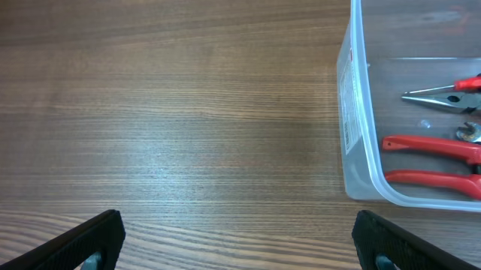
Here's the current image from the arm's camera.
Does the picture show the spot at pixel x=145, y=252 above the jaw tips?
No.

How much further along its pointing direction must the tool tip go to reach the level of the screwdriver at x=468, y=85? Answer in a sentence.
Ignoring sideways offset, the screwdriver at x=468, y=85 is ahead of the fingertips along the approach axis by 17.7 cm.

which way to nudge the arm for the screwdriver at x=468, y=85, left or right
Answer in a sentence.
Relative to the gripper, the screwdriver at x=468, y=85 is on the right.

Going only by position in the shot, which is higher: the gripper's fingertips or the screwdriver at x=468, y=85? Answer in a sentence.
In the shot, the screwdriver at x=468, y=85 appears higher than the gripper's fingertips.

